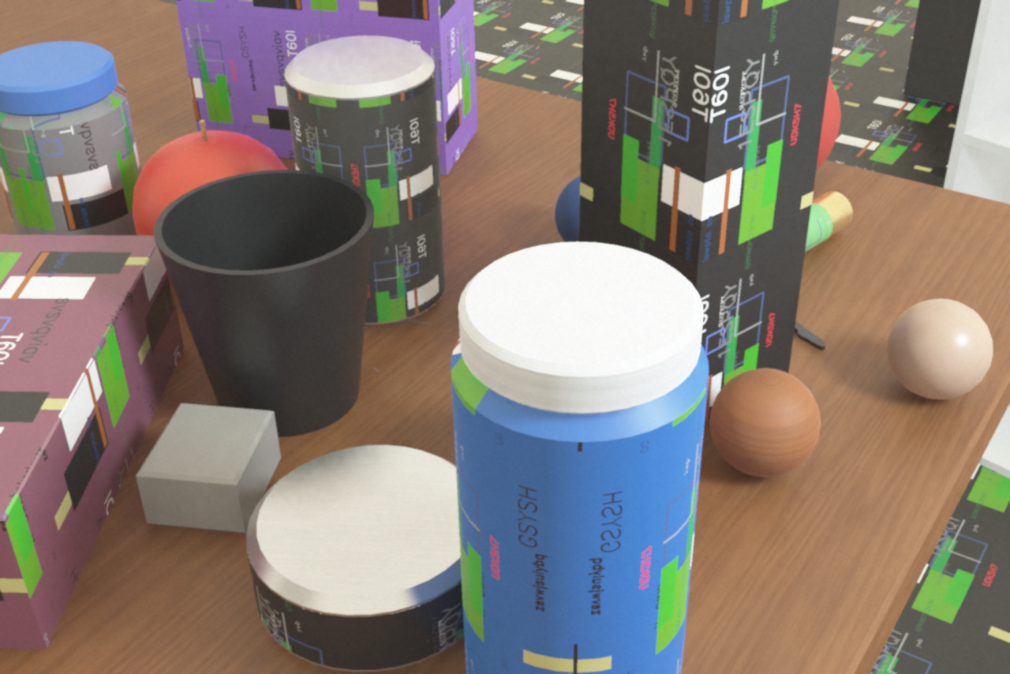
- Judging by depth only, is the jar at (66, 141) nearer to the viewer than the can at (360, 559)? Return a boolean.
- false
- What depth would a depth sensor at the camera report for pixel (205, 234)?
- 52.8 centimetres
- Which is closer: pixel (443, 98), pixel (701, 496)?
- pixel (701, 496)
- Distance of the jar at (66, 141) relative to the ball at (764, 422)?
- 35.9 centimetres
- Would you say the ball at (764, 422) sits under 20 centimetres away from the camera? Return a boolean.
- false
- Is pixel (457, 71) nearer to the camera than pixel (826, 323), or the other way round?
- pixel (826, 323)
- Pixel (159, 331) — depth?
- 54.4 centimetres
- How far is pixel (335, 381) from me, looking through this camera?
- 51.7 centimetres
